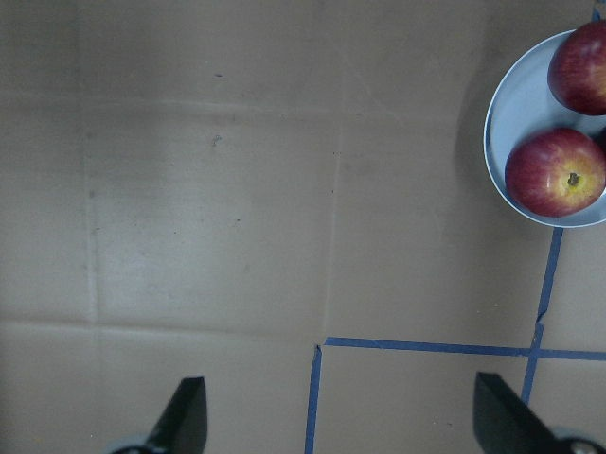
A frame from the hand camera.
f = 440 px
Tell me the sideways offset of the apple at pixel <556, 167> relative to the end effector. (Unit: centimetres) 19.7 centimetres to the right.
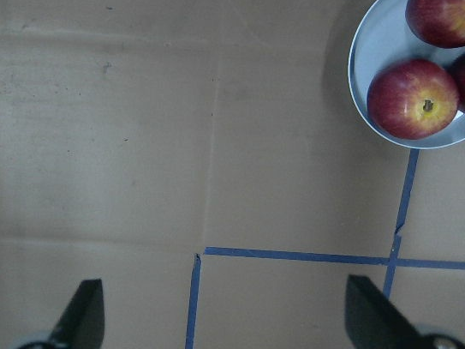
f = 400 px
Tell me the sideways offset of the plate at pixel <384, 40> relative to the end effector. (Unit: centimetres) 19.0 centimetres to the right.
